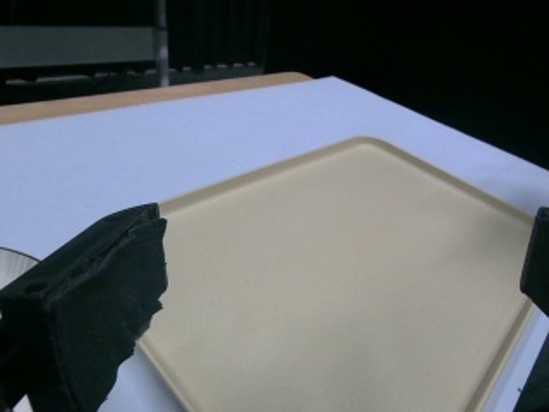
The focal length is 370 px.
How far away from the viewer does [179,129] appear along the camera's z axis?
0.459 meters

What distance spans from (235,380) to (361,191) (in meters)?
0.244

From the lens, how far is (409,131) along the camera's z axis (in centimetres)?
56.0

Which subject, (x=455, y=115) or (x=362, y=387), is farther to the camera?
(x=455, y=115)

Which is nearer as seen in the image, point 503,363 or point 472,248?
point 503,363

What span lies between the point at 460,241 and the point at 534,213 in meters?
0.140

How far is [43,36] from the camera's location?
1.589m

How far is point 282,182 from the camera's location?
0.387 m

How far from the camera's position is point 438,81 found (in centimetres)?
99.4

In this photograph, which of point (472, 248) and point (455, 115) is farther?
point (455, 115)

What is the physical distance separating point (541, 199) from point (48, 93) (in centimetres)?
217.8

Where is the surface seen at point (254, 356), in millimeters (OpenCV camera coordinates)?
(-11, 90, 225)

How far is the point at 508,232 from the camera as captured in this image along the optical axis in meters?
0.365

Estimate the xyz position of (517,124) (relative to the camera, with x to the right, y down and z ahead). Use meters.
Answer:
(0.593, -0.200, 0.854)

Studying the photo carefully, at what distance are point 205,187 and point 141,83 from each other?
86.07 inches

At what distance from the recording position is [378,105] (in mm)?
642

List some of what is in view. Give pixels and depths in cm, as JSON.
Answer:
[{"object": "tray", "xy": [349, 256], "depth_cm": 30.7}]

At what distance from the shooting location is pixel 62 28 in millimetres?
1610
